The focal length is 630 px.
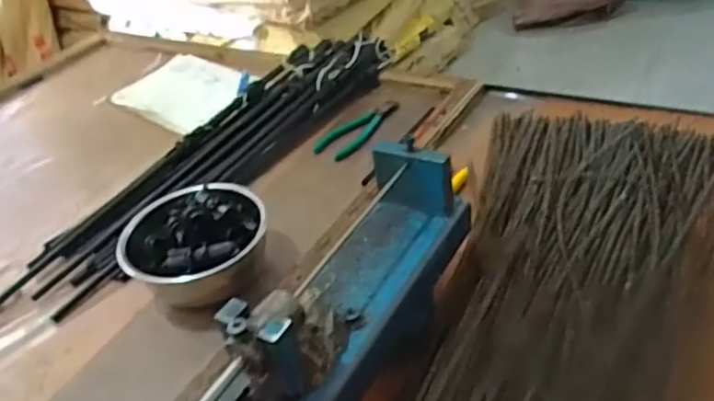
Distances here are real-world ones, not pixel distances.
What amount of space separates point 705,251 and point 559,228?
5.07 inches

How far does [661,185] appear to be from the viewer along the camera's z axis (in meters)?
0.653

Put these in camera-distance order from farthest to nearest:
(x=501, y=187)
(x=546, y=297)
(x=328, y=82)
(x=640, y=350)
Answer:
1. (x=328, y=82)
2. (x=501, y=187)
3. (x=546, y=297)
4. (x=640, y=350)

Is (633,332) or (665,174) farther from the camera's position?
(665,174)

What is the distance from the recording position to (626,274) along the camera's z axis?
0.562 metres

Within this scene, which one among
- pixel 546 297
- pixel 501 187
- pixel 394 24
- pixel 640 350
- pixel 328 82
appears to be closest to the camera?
pixel 640 350

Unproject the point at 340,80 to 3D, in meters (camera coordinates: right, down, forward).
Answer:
(-0.023, -0.175, 0.915)

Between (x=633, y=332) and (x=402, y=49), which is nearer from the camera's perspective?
(x=633, y=332)

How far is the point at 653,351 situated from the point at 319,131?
52.1cm

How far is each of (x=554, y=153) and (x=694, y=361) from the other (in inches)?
12.01

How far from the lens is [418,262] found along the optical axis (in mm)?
520

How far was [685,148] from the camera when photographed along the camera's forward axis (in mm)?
698

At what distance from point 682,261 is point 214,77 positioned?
0.719 metres

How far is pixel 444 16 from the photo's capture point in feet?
7.411

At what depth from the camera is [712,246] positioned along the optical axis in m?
0.584

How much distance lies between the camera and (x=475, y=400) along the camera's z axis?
18.84 inches

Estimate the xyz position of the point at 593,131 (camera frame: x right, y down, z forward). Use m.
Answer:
(0.287, -0.083, 0.763)

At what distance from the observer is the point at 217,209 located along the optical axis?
0.629 metres

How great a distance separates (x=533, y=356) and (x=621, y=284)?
119 millimetres

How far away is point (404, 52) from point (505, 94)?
52.46 inches

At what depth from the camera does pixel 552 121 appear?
79.7cm

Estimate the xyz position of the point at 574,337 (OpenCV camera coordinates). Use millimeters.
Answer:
(177, 112, 511)

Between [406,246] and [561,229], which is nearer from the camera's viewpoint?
[406,246]
